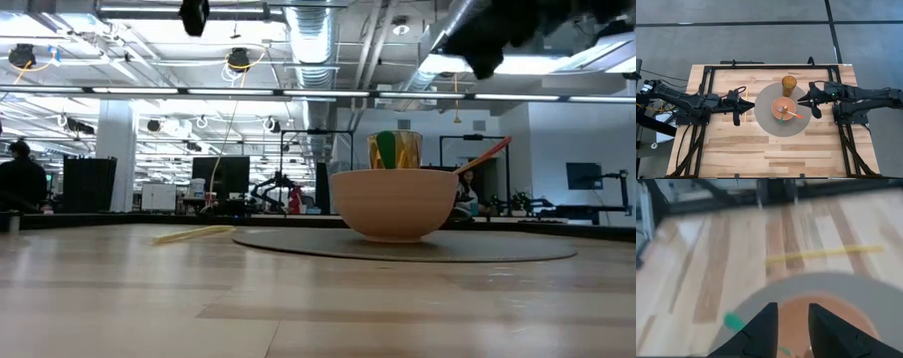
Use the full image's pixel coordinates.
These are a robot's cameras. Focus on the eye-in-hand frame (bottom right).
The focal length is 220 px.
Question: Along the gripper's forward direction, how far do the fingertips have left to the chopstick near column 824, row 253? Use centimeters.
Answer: 35.7 cm

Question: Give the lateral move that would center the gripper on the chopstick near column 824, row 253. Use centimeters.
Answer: Right 9.8 cm

